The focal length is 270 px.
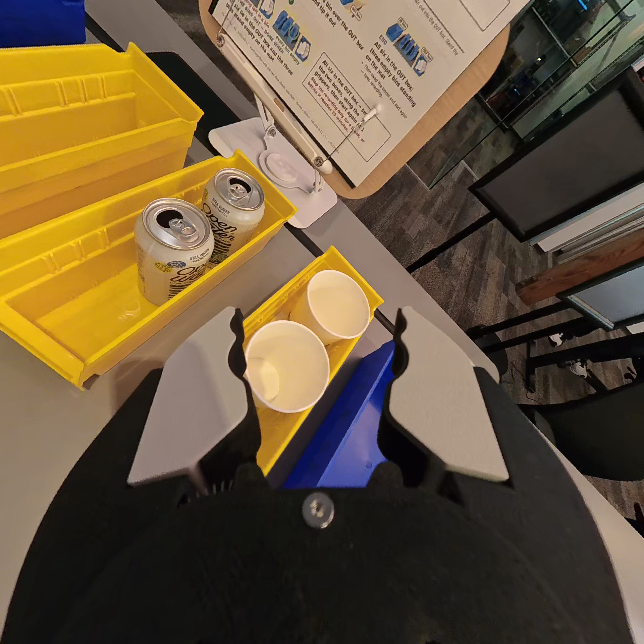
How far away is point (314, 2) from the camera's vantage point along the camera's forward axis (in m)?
0.310

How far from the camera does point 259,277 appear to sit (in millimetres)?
412

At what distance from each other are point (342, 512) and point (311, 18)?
47.2cm

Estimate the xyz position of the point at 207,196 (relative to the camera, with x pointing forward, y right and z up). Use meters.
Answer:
(0.284, -0.121, 0.132)

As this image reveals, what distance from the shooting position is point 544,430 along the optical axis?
838 mm

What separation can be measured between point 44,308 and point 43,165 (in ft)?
0.418

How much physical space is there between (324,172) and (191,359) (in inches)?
14.15

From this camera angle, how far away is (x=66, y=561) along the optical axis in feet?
0.154

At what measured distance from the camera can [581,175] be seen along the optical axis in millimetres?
637

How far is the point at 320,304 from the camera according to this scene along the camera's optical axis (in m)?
0.333

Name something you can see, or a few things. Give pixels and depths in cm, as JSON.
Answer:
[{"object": "instruction board", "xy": [348, 69], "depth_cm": 32.2}, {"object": "small bin", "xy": [345, 267], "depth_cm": 37.2}]

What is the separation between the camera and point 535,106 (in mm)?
4404

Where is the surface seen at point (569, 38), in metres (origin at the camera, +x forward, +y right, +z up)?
(4.001, 3.663, 4.200)

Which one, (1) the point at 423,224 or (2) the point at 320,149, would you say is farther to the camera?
(1) the point at 423,224

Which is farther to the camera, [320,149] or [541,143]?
[541,143]

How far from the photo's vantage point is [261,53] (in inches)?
13.55

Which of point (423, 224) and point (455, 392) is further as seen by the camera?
point (423, 224)

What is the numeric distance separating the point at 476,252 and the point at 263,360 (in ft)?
9.174
